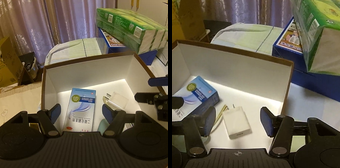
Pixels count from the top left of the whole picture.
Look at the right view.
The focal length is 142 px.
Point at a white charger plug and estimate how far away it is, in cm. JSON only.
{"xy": [236, 121], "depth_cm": 24.7}
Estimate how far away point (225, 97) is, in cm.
31.5
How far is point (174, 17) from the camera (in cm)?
82.7
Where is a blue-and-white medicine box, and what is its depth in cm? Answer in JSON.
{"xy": [195, 94], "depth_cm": 27.5}
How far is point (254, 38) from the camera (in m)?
0.464
